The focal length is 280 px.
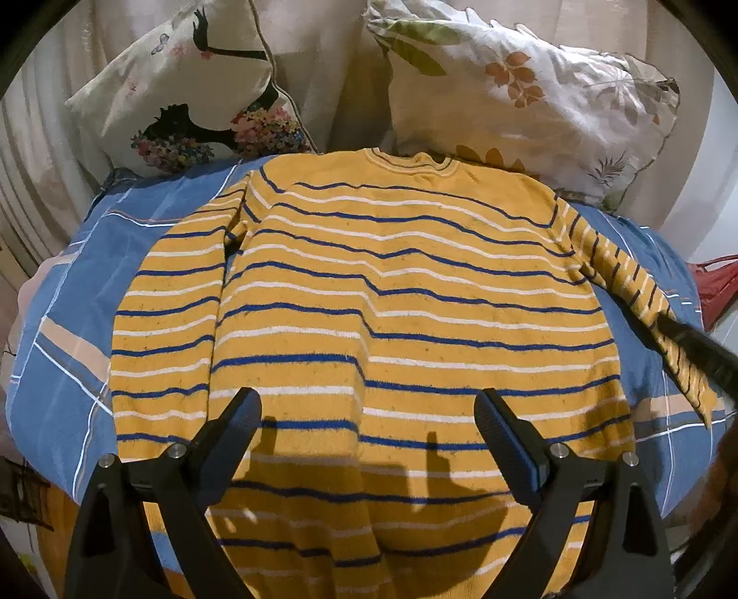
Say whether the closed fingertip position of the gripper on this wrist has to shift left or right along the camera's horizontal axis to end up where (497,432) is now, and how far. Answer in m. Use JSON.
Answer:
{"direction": "right", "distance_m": 0.047}

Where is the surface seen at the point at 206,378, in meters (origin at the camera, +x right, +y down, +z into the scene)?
(-0.113, 0.048, 0.174)

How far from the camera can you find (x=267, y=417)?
144 mm

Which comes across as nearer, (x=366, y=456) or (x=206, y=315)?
(x=366, y=456)

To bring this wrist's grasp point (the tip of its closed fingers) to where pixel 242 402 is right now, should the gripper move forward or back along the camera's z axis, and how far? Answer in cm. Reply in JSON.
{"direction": "back", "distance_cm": 3.4}

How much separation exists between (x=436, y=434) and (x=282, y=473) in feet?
0.329

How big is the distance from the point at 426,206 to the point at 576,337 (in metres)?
0.194

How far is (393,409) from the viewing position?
7.12 inches

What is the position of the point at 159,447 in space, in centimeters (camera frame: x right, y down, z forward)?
(-14.8, 9.8, 14.4)

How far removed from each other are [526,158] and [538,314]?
9.87 inches

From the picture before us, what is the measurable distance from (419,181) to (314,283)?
0.206m

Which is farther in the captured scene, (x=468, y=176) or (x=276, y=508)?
(x=468, y=176)

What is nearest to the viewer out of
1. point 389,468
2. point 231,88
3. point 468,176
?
point 389,468

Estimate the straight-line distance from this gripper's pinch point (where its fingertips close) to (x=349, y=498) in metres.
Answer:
0.061

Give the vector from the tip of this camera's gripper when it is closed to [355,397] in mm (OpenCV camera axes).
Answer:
(-6, 15, 24)

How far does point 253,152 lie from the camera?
0.355m

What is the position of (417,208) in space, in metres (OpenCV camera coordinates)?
(0.049, -0.100, 0.262)

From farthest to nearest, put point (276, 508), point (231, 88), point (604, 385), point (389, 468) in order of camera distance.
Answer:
point (231, 88) > point (604, 385) > point (389, 468) > point (276, 508)

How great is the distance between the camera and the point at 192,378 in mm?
178

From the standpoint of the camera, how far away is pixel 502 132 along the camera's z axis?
292 millimetres

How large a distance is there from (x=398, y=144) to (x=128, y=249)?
1.320 feet

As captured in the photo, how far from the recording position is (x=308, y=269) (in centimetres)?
21.5

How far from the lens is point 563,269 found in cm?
26.1

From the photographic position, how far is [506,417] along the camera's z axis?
87mm

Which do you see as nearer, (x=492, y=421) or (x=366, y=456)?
(x=492, y=421)

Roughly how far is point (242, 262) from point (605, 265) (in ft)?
1.283

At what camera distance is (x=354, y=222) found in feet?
0.854
